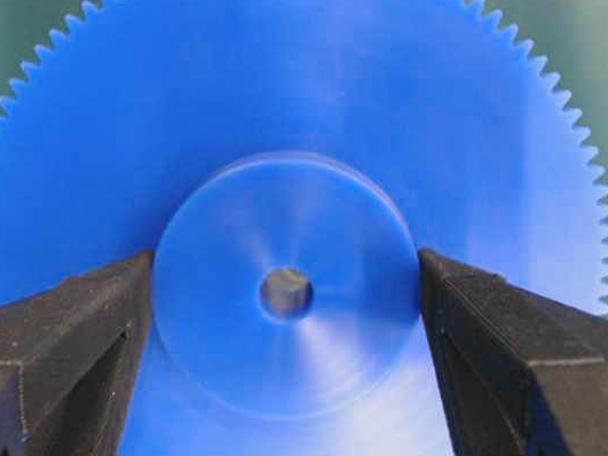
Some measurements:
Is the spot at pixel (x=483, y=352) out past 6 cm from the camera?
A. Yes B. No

A

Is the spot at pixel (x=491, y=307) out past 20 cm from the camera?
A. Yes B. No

B

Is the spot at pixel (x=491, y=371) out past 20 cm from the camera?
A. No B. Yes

A

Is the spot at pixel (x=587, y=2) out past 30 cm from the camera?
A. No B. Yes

A

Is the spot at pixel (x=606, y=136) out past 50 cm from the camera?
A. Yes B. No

B

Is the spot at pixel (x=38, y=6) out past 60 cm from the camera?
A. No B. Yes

A

